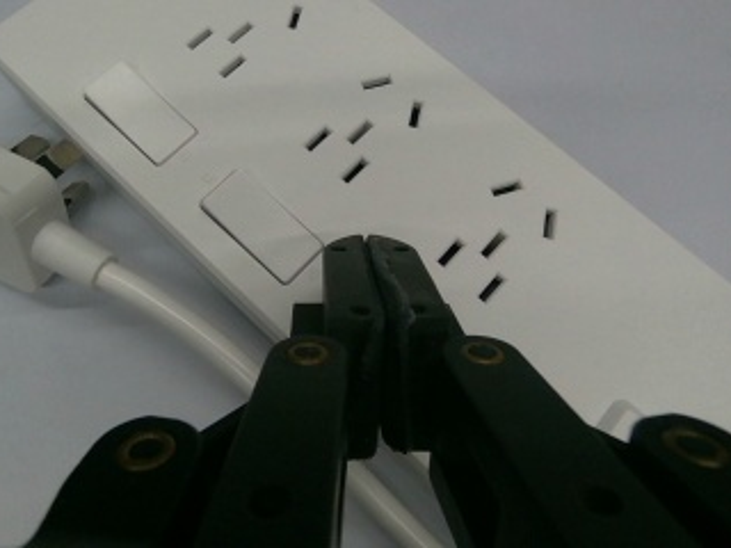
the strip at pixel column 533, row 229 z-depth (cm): 12
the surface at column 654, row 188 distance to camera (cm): 16
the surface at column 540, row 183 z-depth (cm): 13
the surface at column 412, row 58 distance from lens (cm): 14
